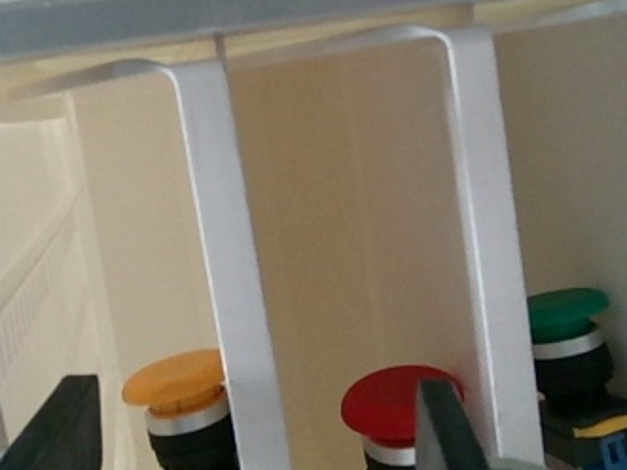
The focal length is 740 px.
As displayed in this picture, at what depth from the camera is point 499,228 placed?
0.186 metres

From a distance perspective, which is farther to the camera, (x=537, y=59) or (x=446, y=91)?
(x=537, y=59)

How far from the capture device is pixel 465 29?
175mm

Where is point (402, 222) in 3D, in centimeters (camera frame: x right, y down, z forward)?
(3.1, -0.5, 25.5)

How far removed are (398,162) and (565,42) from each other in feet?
0.233

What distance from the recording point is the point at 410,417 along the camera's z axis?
23.6 centimetres

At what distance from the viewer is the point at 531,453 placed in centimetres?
19.7

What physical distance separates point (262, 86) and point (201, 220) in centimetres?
14.0

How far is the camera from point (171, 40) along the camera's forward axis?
15.4cm

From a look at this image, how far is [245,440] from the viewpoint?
0.582 ft

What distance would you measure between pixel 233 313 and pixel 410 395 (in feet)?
0.314

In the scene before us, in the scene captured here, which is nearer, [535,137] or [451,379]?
[451,379]

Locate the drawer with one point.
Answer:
(135, 243)

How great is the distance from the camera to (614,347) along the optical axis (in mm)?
263

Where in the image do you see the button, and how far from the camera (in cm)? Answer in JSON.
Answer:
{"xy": [179, 379], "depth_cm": 23.6}

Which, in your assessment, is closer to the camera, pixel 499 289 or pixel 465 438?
pixel 465 438

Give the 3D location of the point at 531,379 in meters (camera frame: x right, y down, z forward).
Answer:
(0.056, 0.037, 0.194)

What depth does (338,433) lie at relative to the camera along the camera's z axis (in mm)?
279

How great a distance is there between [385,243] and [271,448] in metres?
0.122
